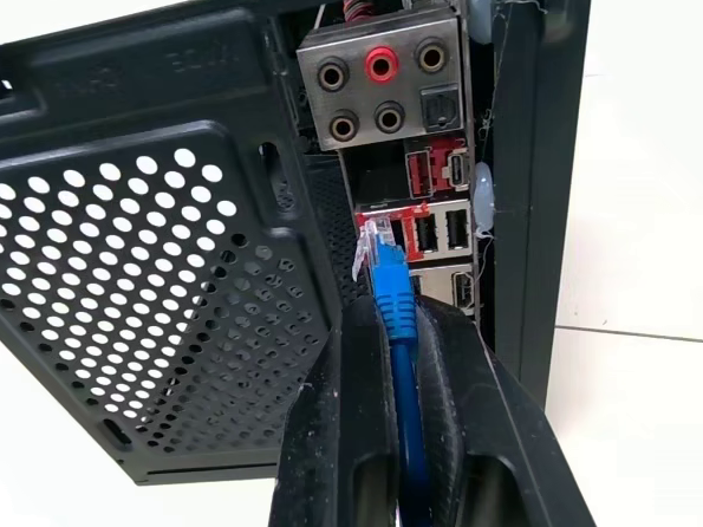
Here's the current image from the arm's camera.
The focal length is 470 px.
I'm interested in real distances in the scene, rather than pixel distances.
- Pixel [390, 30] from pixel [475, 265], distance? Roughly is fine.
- 7 centimetres
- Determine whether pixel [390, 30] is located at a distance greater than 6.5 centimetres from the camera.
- Yes
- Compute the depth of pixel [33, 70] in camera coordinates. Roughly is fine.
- 10 centimetres
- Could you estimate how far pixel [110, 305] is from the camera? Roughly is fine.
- 15 centimetres
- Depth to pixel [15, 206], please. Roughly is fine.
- 13 centimetres
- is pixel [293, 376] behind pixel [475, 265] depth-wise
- Yes
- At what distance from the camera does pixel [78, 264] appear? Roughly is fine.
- 14 centimetres
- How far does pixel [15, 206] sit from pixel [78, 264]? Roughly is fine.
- 2 centimetres
